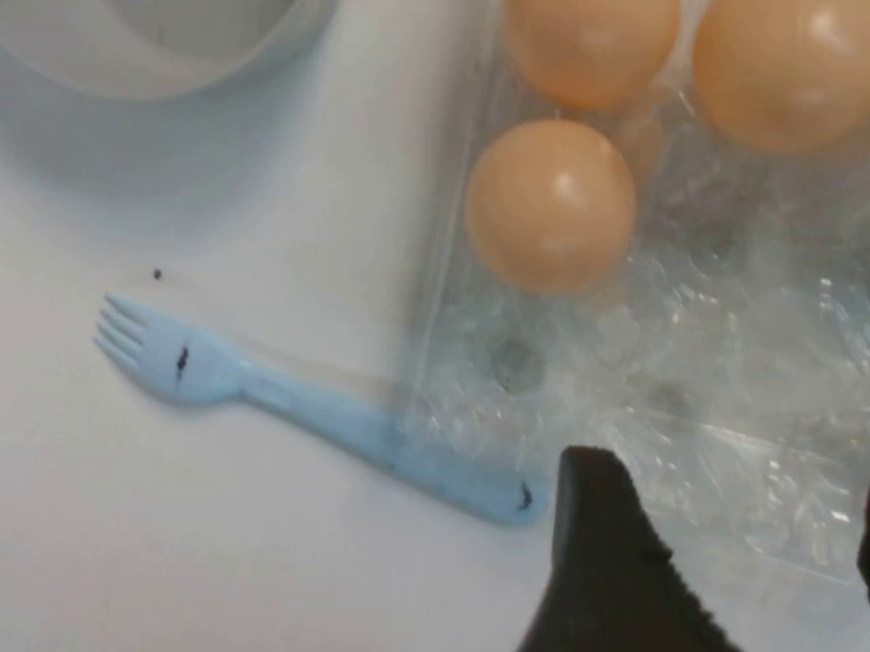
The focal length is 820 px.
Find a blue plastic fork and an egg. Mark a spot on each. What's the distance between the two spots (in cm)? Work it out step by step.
Blue plastic fork: pixel (180, 360), depth ≈ 28.3 cm
Egg: pixel (551, 197), depth ≈ 19.8 cm
Offset in the image plane ≈ 12.2 cm
Depth offset = 28.3 − 19.8 = 8.5 cm
Straight-line distance = √(offset in the image plane² + depth offset²) = √(12.2² + 8.5²) = 14.9 cm
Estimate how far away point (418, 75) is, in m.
0.254
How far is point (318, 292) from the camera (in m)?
0.273
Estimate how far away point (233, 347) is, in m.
0.281
